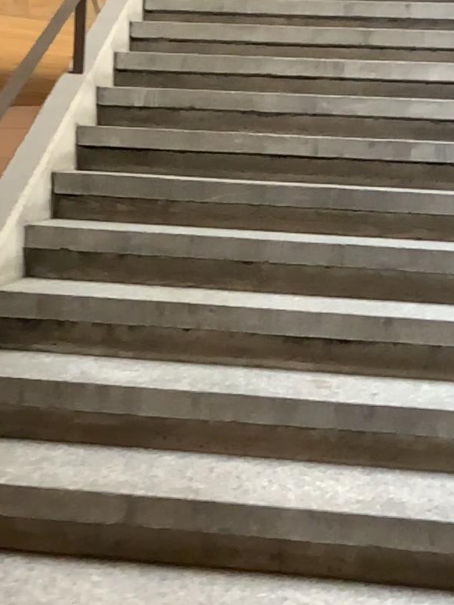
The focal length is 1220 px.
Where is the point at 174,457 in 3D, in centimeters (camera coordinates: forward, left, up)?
(268, 11, -33)

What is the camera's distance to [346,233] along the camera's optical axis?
3485 millimetres

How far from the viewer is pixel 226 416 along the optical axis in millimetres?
2794

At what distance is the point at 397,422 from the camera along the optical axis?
2.76 meters

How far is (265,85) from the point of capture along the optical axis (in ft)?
14.5

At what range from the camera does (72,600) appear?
2.26m

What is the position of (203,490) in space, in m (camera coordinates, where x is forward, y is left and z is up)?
(2.52, 0.05, -0.38)

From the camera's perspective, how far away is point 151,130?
4.15 m

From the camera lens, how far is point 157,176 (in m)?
3.85

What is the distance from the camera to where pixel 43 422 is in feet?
9.18

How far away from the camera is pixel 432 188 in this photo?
12.2 feet
